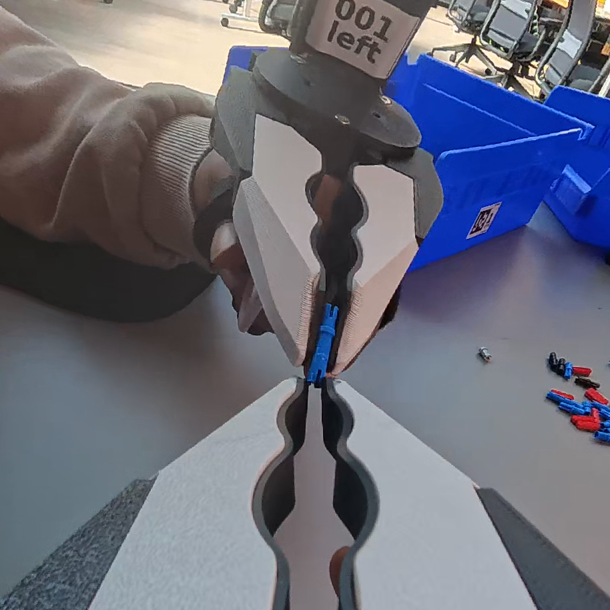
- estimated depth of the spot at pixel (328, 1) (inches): 9.5
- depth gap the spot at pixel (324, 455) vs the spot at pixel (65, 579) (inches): 7.8
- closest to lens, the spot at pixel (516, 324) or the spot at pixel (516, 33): spot at pixel (516, 324)
